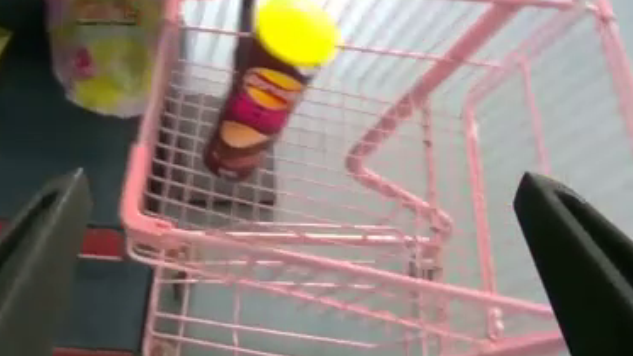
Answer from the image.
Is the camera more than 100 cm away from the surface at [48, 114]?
no

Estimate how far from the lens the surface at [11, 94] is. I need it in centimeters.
Depth: 69.1 cm.

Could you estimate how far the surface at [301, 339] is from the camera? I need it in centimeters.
About 113.5 cm from the camera.

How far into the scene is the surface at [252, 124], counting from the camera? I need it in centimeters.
About 51.2 cm.

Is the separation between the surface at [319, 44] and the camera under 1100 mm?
yes

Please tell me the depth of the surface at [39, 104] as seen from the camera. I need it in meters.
Roughly 0.695 m from the viewpoint.

